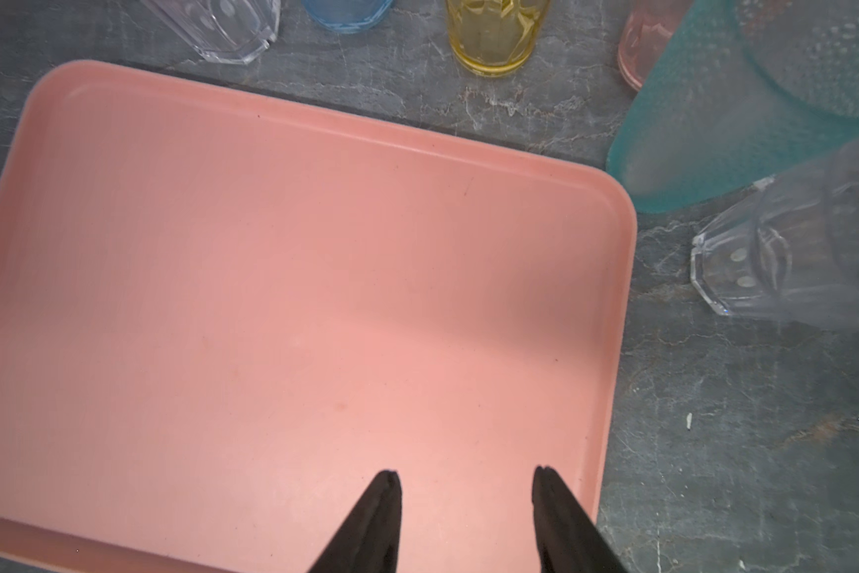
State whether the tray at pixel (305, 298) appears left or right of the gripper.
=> Left.
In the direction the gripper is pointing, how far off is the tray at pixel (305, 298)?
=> 4.9in.
